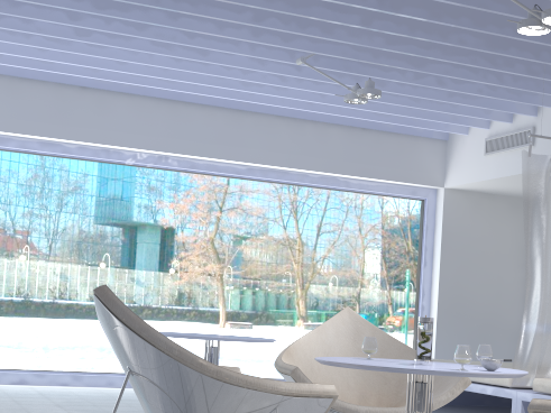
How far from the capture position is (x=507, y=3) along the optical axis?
5616mm

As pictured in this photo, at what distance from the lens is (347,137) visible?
9119mm

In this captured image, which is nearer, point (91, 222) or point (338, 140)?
point (338, 140)

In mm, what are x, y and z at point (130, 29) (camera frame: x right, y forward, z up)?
(-941, 6629, 1148)

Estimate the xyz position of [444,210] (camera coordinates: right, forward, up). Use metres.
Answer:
(1.61, 9.43, -0.04)

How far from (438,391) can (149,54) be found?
3.80 metres

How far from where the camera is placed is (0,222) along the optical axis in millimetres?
9685

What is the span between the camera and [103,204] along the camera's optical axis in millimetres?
10058

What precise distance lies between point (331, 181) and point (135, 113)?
1925mm

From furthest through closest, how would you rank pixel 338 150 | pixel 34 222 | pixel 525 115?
pixel 34 222 > pixel 338 150 > pixel 525 115

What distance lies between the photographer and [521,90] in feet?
25.3

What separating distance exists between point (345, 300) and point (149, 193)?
2.46 m

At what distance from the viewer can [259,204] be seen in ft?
35.0

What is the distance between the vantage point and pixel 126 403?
703 cm

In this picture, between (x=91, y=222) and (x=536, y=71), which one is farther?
(x=91, y=222)

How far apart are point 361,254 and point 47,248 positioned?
3419 mm

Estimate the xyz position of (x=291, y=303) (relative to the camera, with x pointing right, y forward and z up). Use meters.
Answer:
(0.17, 10.71, -1.05)

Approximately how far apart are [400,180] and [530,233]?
2.88 m

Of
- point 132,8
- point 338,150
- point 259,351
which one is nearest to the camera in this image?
point 132,8

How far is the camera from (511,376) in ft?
11.6

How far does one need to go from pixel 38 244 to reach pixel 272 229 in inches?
96.2

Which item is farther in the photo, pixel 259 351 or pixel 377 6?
pixel 259 351

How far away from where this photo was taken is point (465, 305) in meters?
9.44
